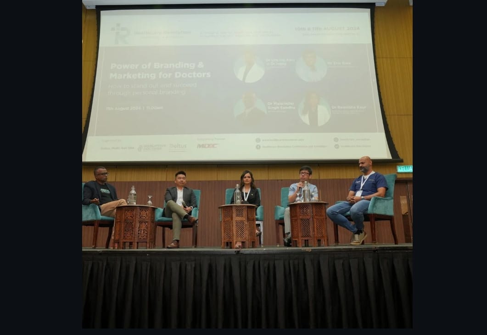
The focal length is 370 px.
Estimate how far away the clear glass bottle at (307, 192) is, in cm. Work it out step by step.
Endpoints: (305, 181), (307, 202)
Physical size ~ 21.3 cm
Size in the image = sqrt((307 - 305)**2 + (202 - 181)**2) = 21 px
Depth = focal length * physical size / size in the image = 370 * 21.3 / 21 = 375.3 cm
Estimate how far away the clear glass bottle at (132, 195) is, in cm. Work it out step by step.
Endpoints: (132, 185), (131, 205)
Physical size ~ 21.0 cm
Size in the image = sqrt((132 - 131)**2 + (205 - 185)**2) = 20 px
Depth = focal length * physical size / size in the image = 370 * 21.0 / 20 = 388.5 cm
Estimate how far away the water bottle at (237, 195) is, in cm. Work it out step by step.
Endpoints: (237, 183), (238, 204)
Physical size ~ 20.6 cm
Size in the image = sqrt((238 - 237)**2 + (204 - 183)**2) = 21 px
Depth = focal length * physical size / size in the image = 370 * 20.6 / 21 = 363.0 cm
